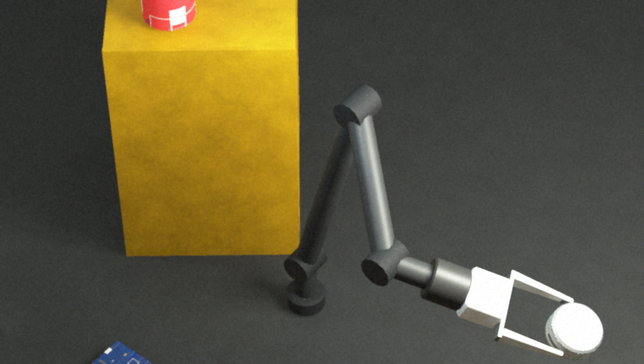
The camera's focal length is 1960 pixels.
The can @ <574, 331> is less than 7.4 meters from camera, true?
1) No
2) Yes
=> 2
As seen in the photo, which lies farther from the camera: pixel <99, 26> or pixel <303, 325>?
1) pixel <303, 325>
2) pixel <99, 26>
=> 2
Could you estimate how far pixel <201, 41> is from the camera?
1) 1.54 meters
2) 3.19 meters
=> 2
